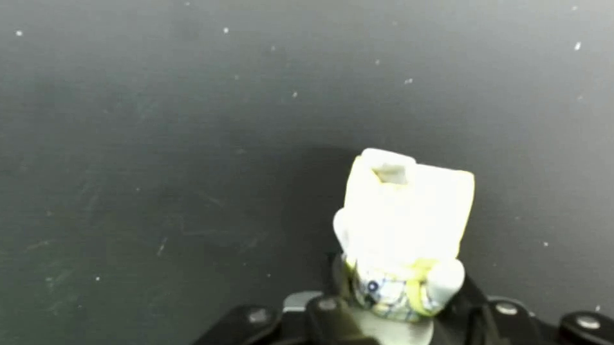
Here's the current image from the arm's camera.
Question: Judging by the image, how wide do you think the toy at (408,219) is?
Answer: about 1.7 inches

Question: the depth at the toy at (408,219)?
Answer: about 5.8 inches

